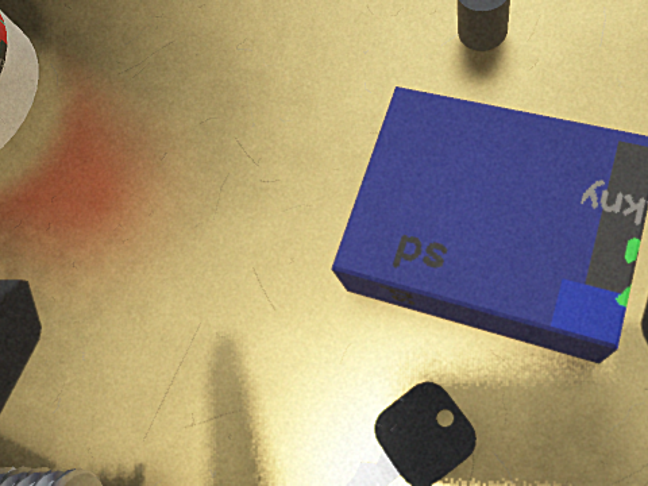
nearer to lens (the surface at 7,446 / the box @ 501,222): box @ 501,222
the cap @ 482,23 depth (from camera) (cm): 16.7
depth to the key @ 417,439 (cm): 14.5
distant one of the surface at 115,428, the surface at 496,269: surface at 115,428
depth gap the surface at 643,78 vs the surface at 593,412 (cm): 2.4
less depth (the surface at 486,471 vs the surface at 74,284): surface at 486,471
